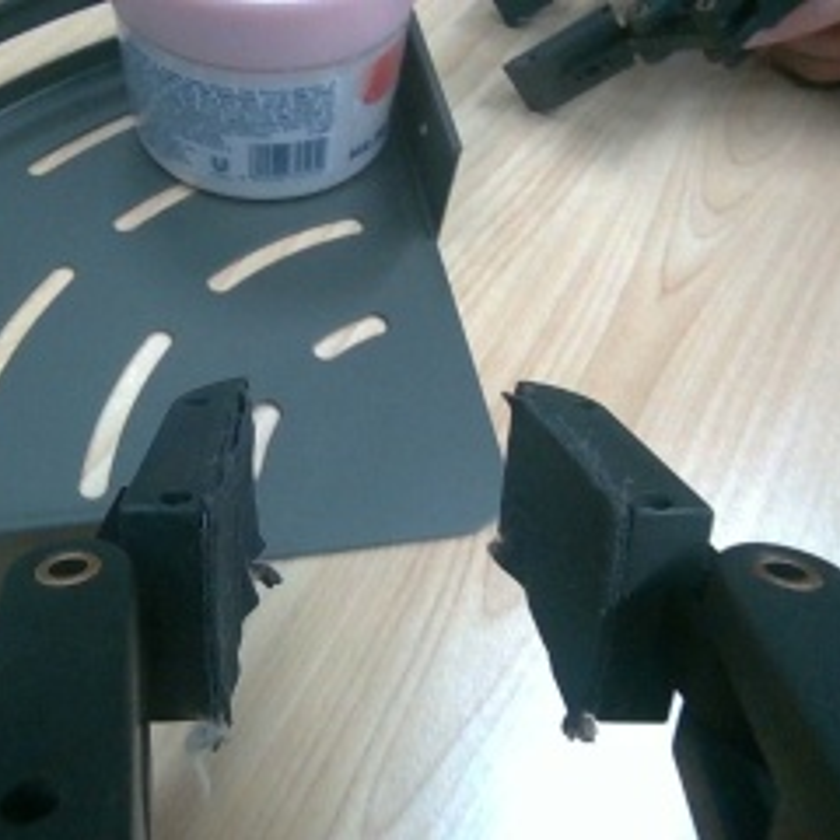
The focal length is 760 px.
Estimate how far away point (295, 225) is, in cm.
25.2
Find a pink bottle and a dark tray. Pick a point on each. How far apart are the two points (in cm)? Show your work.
Pink bottle: at (264, 78), depth ≈ 21.3 cm
Dark tray: at (379, 474), depth ≈ 20.9 cm
Difference in the image plane ≈ 11.5 cm
Depth difference = 21.3 - 20.9 = 0.4 cm
Total distance = sqrt(difference in the image plane^2 + depth difference^2) = sqrt(11.5^2 + 0.4^2) = 11.5 cm
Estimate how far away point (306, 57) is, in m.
0.210
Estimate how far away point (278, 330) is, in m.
0.231
